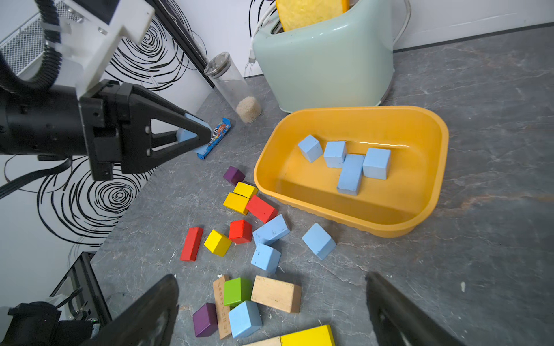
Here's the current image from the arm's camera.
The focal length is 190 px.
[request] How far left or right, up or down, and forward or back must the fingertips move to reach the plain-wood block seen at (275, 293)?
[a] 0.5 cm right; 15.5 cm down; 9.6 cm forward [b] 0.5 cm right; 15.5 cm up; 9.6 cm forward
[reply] a
